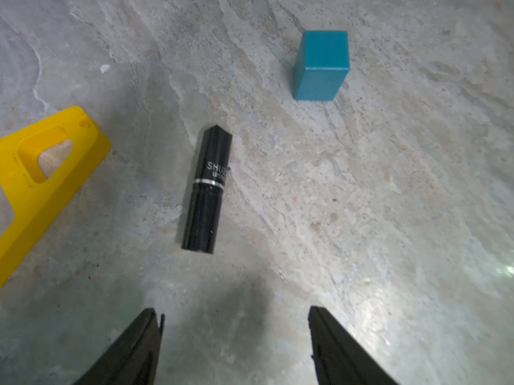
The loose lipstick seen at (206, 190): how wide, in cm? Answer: Something like 2.0 cm.
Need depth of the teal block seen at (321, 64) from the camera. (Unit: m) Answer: The camera is 0.138 m from the teal block seen at (321, 64).
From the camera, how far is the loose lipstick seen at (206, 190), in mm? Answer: Close to 131 mm.
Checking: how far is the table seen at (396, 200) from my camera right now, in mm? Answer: The camera is 143 mm from the table seen at (396, 200).
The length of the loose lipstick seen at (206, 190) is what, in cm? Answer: That's around 7.5 cm.
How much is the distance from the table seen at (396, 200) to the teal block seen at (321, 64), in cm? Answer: They're about 9.6 cm apart.
